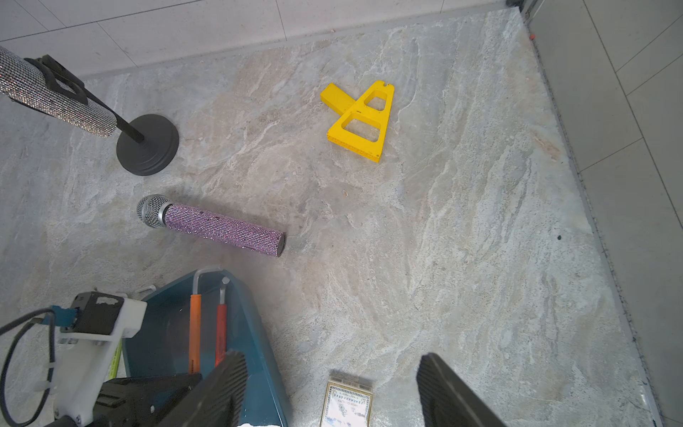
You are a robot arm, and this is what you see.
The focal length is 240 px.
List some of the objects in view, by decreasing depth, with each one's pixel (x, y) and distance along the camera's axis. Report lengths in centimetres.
1. black microphone stand: [146, 145]; 47.1 cm
2. yellow plastic triangular object: [349, 109]; 44.0 cm
3. pink glittery microphone: [155, 210]; 40.2 cm
4. red screwdriver: [221, 329]; 36.1 cm
5. blue plastic bin: [160, 347]; 35.9 cm
6. orange screwdriver: [194, 349]; 32.4 cm
7. gold framed certificate: [346, 404]; 31.5 cm

